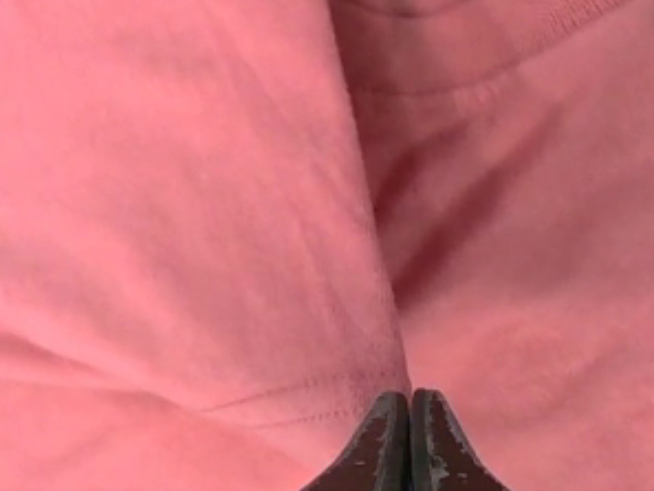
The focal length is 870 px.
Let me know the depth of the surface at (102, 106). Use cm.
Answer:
24.9 cm
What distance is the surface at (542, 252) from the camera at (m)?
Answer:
0.203 m
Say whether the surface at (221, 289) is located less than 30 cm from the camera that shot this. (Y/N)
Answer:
Y
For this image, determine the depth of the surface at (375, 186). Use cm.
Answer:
22.1 cm
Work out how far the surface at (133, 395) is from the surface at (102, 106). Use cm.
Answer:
9.4 cm
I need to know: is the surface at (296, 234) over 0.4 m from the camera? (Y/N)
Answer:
N
